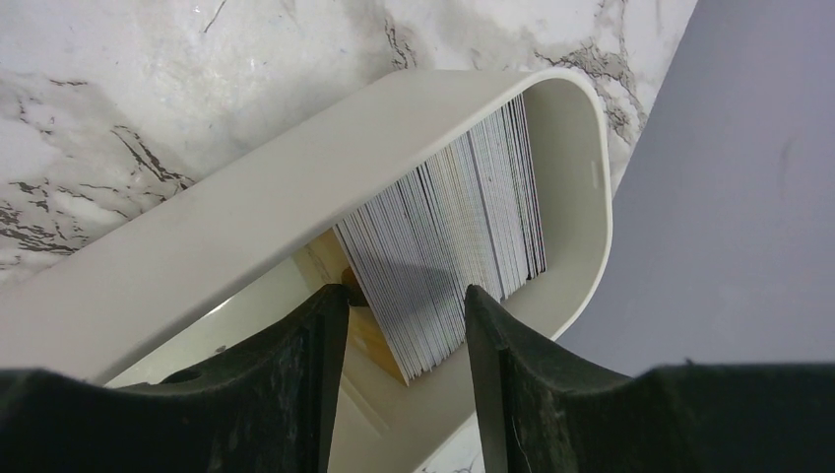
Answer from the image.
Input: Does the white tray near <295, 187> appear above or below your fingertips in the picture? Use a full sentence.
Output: The white tray near <295, 187> appears above the fingertips in the picture.
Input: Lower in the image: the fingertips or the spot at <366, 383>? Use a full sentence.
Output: In the image, the spot at <366, 383> appears lower than the fingertips.
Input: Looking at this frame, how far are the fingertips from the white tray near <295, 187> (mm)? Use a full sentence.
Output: The white tray near <295, 187> lies roughly 54 mm from the fingertips.
